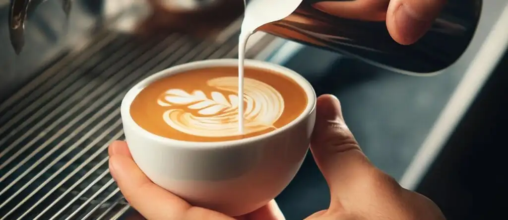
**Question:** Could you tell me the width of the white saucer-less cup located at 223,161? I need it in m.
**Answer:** ~0.086 metres

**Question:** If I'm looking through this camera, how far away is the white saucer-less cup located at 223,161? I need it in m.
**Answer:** ~0.412 metres

